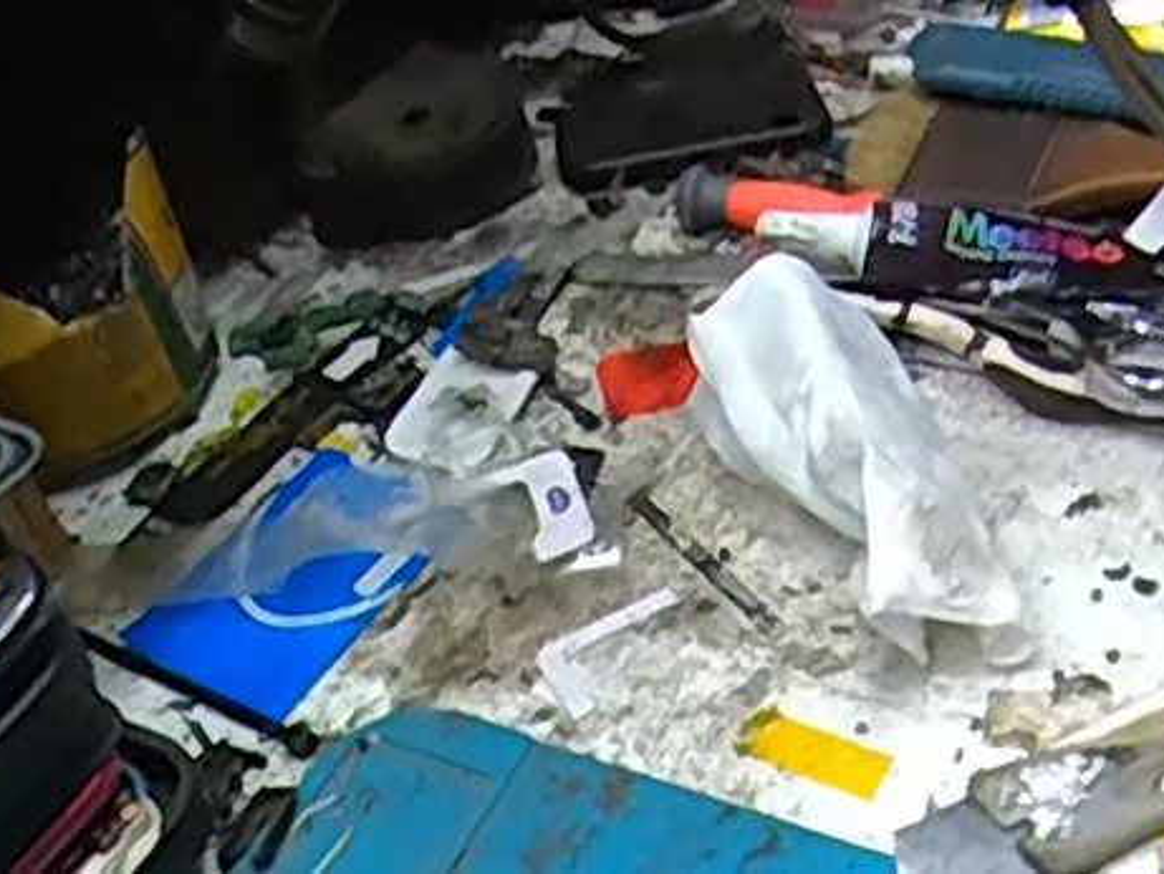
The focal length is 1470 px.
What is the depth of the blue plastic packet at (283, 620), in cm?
28.7
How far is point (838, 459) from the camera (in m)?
0.266
